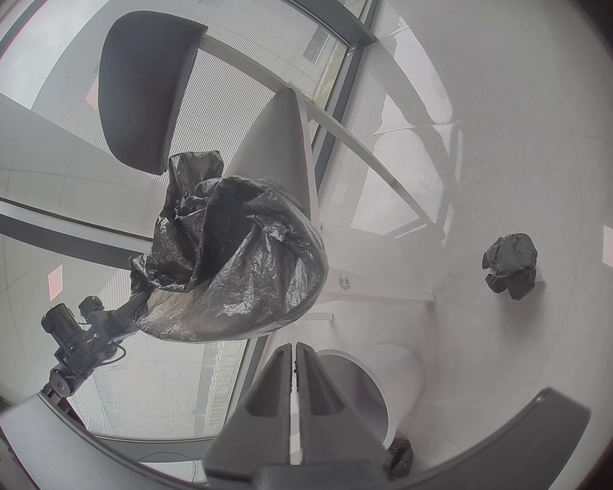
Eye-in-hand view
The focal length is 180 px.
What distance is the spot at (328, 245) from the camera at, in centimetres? 70.1 cm
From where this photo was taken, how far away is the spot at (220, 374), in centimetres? 86.8 cm
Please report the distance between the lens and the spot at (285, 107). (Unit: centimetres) 23.0 cm
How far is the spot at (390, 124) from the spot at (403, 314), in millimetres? 638 mm
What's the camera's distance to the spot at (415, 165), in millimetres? 495 mm
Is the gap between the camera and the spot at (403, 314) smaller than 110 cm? yep
